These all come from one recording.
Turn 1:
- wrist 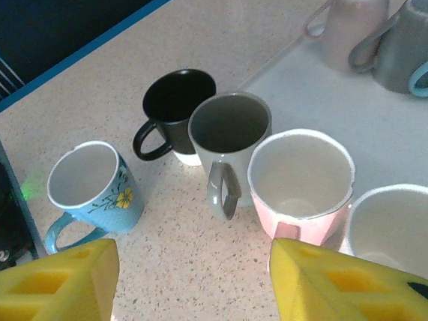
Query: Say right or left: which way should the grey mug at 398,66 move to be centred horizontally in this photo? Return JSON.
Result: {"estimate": "left"}
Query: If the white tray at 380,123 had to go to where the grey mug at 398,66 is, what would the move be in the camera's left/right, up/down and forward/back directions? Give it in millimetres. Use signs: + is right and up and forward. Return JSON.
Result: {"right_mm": 20, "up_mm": 71, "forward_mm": -5}
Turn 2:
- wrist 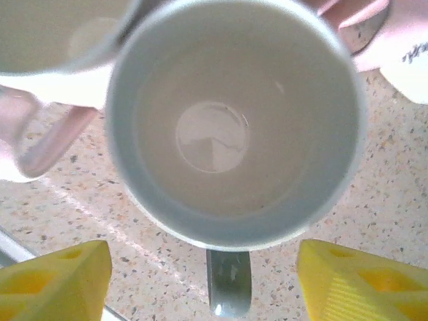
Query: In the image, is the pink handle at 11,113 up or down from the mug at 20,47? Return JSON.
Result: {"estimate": "down"}
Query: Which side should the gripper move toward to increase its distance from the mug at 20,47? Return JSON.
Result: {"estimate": "right"}
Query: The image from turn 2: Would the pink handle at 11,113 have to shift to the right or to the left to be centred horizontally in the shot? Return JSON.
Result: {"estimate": "right"}
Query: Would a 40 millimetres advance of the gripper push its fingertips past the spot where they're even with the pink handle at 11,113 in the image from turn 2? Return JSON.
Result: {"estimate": true}
